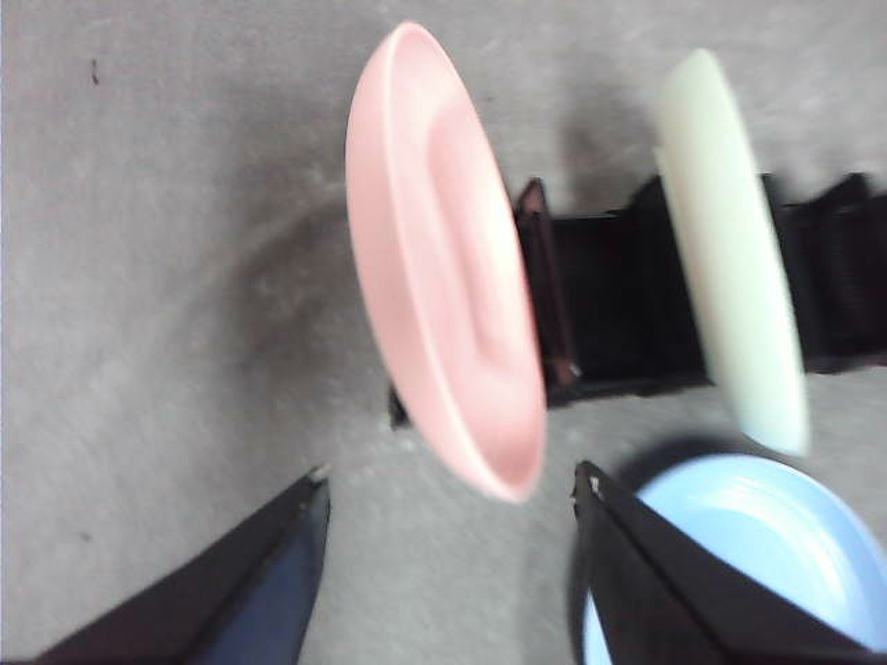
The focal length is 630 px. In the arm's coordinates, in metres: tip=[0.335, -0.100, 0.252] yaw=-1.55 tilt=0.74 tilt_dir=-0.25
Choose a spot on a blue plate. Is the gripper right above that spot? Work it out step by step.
Blue plate: at (762, 516)
Going straight down, the gripper lands at: (356, 533)
Error right in the picture: about 0.242 m
Error up in the picture: about 0.010 m
Picture right, in the arm's axes = (cos(yaw), sin(yaw)) = (cos(-1.55), sin(-1.55)) = (0.021, -1.000)
Picture up, in the arm's axes = (-sin(yaw), cos(yaw)) = (1.000, 0.021)
Move = error right * picture right + error up * picture up = 0.242 * (0.021, -1.000) + 0.010 * (1.000, 0.021) = (0.015, -0.242) m
New position = tip + move = (0.335, -0.100) + (0.015, -0.242) = (0.350, -0.342) m
Length of the move = sqrt(0.015^2 + (-0.242)^2) = 0.242 m
Lined up (within 0.02 m)? 0.242 >= 0.02, so no
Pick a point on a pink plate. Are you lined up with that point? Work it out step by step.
Pink plate: at (458, 252)
Going straight down, the gripper lands at: (356, 533)
Error right in the picture: about 0.036 m
Error up in the picture: about 0.127 m
Picture right, in the arm's axes = (cos(yaw), sin(yaw)) = (cos(-1.55), sin(-1.55)) = (0.021, -1.000)
Picture up, in the arm's axes = (-sin(yaw), cos(yaw)) = (1.000, 0.021)
Move = error right * picture right + error up * picture up = 0.036 * (0.021, -1.000) + 0.127 * (1.000, 0.021) = (0.128, -0.033) m
New position = tip + move = (0.335, -0.100) + (0.128, -0.033) = (0.463, -0.133) m
Length of the move = sqrt(0.128^2 + (-0.033)^2) = 0.132 m
Lined up (within 0.02 m)? 0.132 >= 0.02, so no
